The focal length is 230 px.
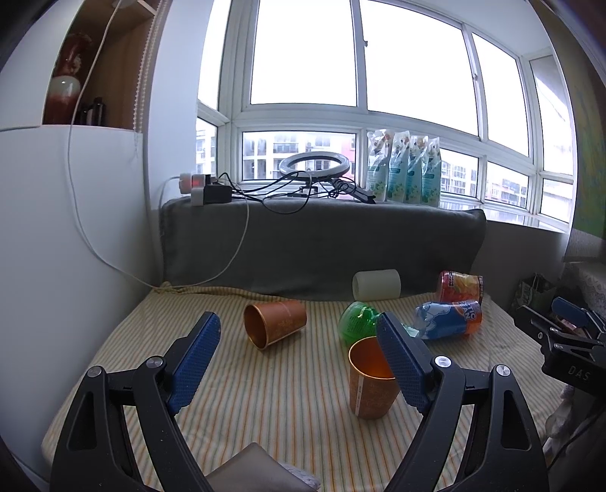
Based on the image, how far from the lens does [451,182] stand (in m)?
1.21

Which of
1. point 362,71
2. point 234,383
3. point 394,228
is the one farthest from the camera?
point 362,71

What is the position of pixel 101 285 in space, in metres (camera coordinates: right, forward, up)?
(-0.392, 0.336, -0.067)

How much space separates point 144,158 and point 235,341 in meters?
0.48

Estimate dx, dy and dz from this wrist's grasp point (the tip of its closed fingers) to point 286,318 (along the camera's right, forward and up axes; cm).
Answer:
(-1.9, 21.0, -6.6)

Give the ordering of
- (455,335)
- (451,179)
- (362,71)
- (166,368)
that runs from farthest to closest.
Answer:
(451,179), (362,71), (455,335), (166,368)

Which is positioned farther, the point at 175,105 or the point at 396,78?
the point at 396,78

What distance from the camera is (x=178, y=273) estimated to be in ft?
1.70

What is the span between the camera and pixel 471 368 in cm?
25.5

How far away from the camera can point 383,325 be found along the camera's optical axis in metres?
0.10

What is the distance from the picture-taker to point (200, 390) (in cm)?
24.8

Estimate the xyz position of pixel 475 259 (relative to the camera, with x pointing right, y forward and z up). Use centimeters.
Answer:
(49.4, 51.6, -2.3)

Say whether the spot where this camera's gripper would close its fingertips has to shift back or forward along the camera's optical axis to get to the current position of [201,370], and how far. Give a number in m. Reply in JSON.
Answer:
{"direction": "back", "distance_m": 0.047}

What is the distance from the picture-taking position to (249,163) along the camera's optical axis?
1.22 m

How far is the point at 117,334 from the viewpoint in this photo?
12.34 inches

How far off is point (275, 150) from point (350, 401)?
122.8 cm

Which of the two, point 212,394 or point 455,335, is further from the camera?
point 455,335

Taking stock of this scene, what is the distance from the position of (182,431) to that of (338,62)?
1.55 m

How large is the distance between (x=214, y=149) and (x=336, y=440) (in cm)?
126.0

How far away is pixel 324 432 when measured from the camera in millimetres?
201

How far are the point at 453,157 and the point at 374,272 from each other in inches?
48.21

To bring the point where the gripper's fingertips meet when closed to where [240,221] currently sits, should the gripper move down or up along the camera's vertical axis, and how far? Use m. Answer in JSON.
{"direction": "up", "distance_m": 0.099}

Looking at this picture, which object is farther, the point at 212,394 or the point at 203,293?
the point at 203,293

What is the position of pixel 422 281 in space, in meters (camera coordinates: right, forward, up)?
(0.312, 0.529, -0.076)

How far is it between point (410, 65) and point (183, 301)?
65.05 inches

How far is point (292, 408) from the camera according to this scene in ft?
0.77

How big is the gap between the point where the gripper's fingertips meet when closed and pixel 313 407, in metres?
0.19
